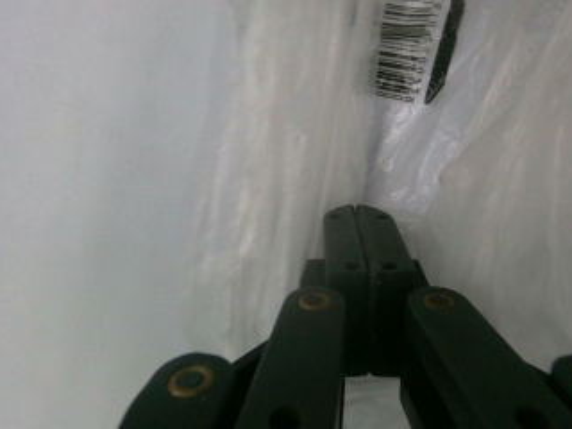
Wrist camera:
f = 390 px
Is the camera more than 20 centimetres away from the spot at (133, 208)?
no
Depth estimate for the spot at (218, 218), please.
roughly 11.6 centimetres
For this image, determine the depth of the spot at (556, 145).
roughly 8.6 centimetres
